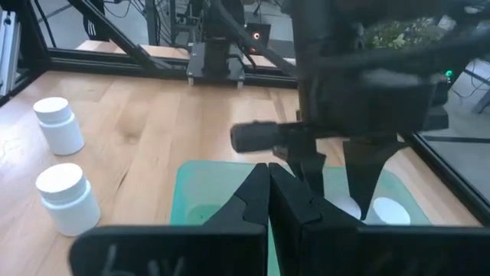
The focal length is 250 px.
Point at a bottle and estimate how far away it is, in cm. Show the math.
Position in the image: (58, 123)
Edges: (47, 98), (71, 153)
Span in the image = √((71 − 47)² + (153 − 98)²) = 60 px
Actual span ≈ 7.6 cm
Depth = focal length × actual span ÷ span in the image = 250 × 7.6 ÷ 60 = 31.7 cm
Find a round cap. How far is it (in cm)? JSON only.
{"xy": [51, 107], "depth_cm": 30.4}
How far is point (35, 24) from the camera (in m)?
0.462
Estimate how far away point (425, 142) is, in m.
0.445
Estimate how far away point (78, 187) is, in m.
0.229
